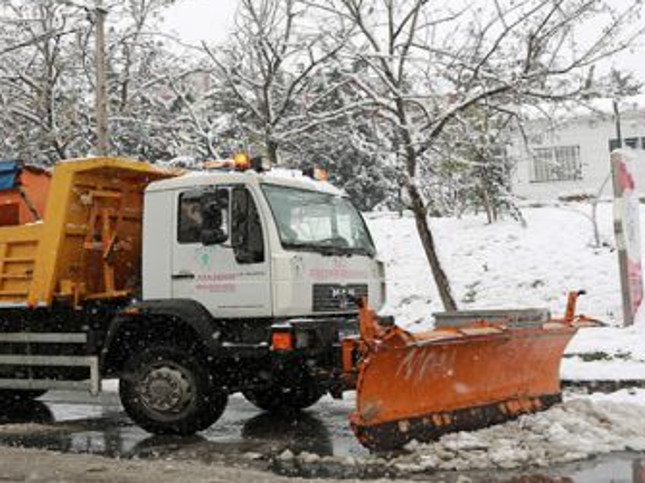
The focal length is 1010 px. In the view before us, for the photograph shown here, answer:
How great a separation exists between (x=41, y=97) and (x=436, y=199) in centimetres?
815

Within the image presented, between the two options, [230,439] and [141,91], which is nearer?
[230,439]

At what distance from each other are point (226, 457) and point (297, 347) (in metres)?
1.17

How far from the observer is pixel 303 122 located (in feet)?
60.4

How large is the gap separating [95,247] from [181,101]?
10.2 m

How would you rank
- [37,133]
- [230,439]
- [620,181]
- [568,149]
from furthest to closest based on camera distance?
[568,149] → [37,133] → [620,181] → [230,439]

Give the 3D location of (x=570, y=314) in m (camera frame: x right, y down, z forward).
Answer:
(2.37, 0.70, 9.90)

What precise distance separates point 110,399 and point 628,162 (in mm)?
9064

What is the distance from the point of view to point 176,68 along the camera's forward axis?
20364 mm

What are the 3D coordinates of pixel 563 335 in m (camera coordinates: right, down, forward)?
(2.30, 0.91, 9.91)

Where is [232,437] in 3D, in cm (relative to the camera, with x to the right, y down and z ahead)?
(-86, 187, 958)

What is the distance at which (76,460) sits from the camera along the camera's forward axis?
8.23 meters

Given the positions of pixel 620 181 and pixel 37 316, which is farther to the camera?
pixel 620 181

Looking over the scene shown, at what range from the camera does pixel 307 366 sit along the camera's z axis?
370 inches

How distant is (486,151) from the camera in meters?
18.4

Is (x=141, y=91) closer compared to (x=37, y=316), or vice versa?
(x=37, y=316)

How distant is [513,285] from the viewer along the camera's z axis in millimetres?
18645

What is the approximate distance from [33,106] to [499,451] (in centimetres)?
1448

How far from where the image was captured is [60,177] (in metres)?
10.0

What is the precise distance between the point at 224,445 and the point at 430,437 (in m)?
1.94

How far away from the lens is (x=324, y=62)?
17.8 metres

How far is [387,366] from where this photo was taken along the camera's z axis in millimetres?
7862

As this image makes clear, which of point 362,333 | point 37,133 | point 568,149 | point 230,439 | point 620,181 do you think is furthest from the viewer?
point 568,149
